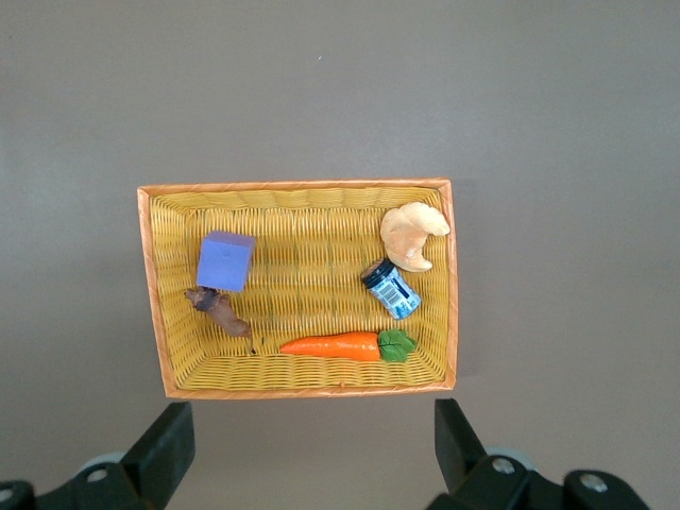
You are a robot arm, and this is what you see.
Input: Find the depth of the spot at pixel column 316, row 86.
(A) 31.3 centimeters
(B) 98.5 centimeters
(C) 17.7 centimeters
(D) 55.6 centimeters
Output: D
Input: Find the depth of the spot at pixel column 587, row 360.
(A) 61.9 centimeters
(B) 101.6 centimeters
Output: A
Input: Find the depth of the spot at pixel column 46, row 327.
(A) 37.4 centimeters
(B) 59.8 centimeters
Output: B
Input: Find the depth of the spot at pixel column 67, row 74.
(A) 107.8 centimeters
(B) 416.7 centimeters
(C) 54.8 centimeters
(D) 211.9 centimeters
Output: C
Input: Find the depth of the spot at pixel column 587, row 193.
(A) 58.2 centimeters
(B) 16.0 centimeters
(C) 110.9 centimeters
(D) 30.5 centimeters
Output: A
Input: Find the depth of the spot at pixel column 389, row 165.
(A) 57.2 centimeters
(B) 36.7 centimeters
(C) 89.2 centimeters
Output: A
